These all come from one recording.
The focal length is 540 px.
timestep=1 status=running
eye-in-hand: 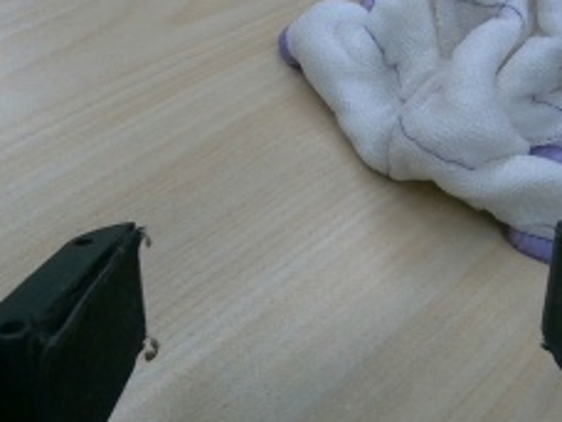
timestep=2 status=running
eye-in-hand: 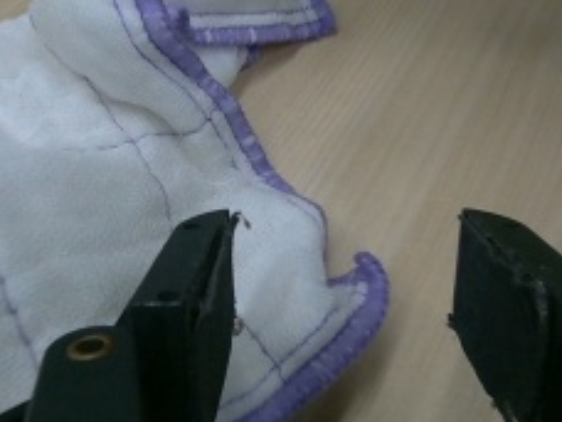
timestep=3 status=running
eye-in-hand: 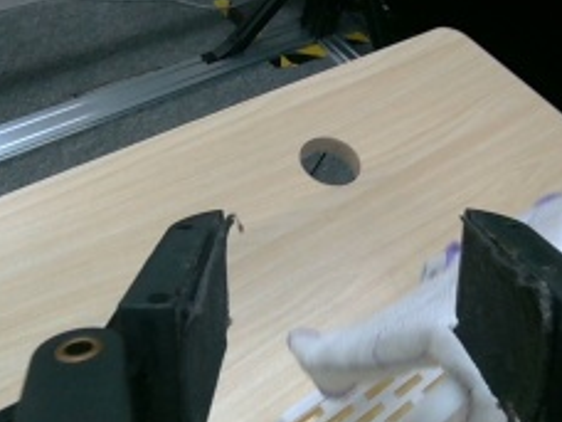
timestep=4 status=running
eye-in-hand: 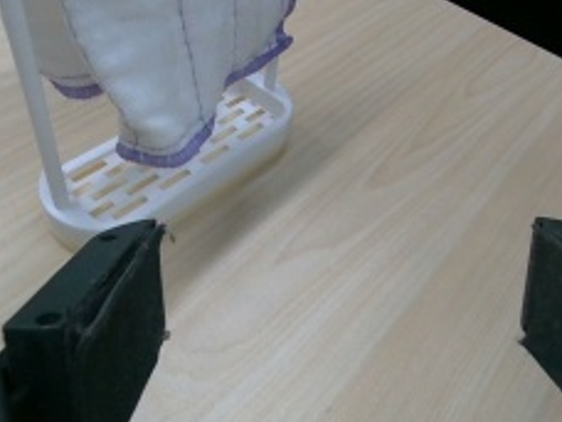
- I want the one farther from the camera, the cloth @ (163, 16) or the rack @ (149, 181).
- the rack
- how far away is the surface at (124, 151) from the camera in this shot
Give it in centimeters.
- 23.0 cm
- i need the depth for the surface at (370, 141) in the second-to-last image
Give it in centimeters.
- 43.9 cm
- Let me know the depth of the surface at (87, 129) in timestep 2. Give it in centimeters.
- 14.6 cm
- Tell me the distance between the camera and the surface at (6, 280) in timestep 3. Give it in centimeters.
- 31.9 cm
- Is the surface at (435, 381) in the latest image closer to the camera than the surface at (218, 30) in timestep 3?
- yes
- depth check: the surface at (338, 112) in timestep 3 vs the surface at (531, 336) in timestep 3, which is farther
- the surface at (338, 112) in timestep 3
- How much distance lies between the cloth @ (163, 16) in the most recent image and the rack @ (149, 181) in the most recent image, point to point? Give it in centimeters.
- 12.4 cm
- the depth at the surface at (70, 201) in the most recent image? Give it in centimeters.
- 27.0 cm
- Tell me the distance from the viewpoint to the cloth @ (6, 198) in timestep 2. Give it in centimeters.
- 12.8 cm
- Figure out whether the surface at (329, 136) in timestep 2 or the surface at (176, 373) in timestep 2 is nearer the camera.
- the surface at (176, 373) in timestep 2
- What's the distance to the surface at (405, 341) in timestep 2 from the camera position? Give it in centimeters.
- 13.8 cm
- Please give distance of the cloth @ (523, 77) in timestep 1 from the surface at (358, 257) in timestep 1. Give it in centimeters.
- 6.4 cm
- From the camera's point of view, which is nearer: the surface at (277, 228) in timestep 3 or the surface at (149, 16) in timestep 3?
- the surface at (277, 228) in timestep 3
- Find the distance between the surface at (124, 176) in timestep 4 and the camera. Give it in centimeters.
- 30.7 cm
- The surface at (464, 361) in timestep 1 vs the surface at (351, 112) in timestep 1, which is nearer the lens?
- the surface at (464, 361) in timestep 1
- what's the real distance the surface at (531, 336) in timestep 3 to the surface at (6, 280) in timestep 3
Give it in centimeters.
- 31.6 cm
